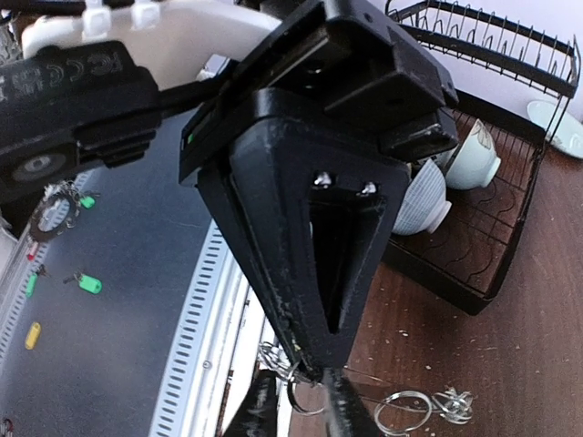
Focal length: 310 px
Of point column 365, row 351 and point column 221, row 259, which sits deeper in the scene?
Options: point column 365, row 351 | point column 221, row 259
point column 221, row 259
I'm trying to figure out how much farther back point column 183, row 332 is than point column 456, row 408. Any idea?
Options: 3 in | 7 in | 2 in | 13 in
3 in
Is point column 143, row 279 nearer than 20 in to the camera or not?
Options: No | Yes
Yes
